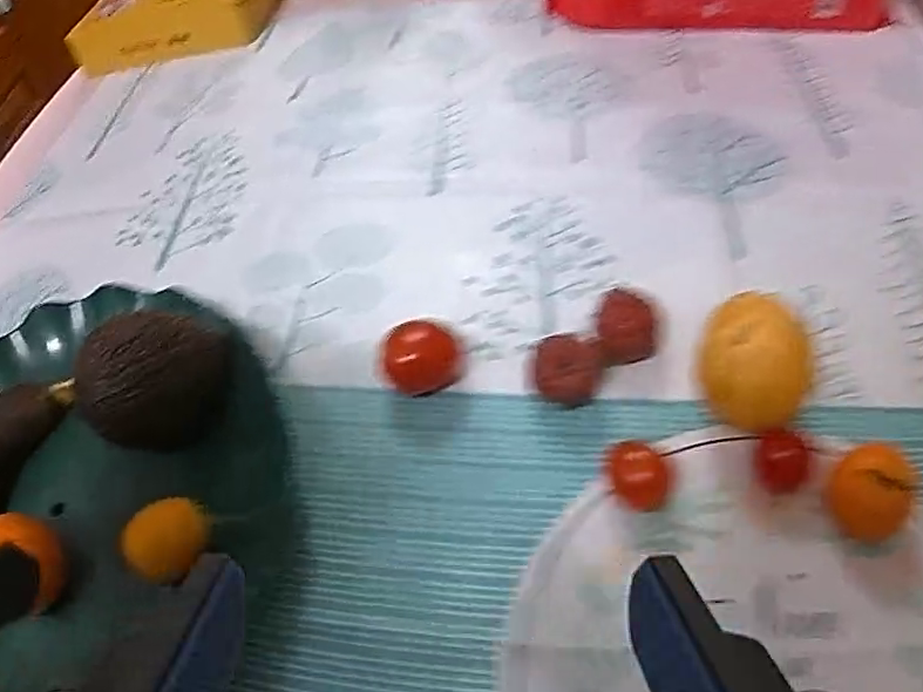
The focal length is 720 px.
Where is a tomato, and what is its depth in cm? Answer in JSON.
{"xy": [420, 358], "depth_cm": 30.4}
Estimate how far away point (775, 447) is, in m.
0.258
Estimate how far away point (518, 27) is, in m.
0.497
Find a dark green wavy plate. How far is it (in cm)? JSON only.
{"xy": [248, 428], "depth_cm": 30.4}
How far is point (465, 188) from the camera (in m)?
0.396
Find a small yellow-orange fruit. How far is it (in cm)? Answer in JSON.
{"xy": [165, 540], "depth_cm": 26.3}
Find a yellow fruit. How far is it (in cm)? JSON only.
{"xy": [754, 360], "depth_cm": 25.6}
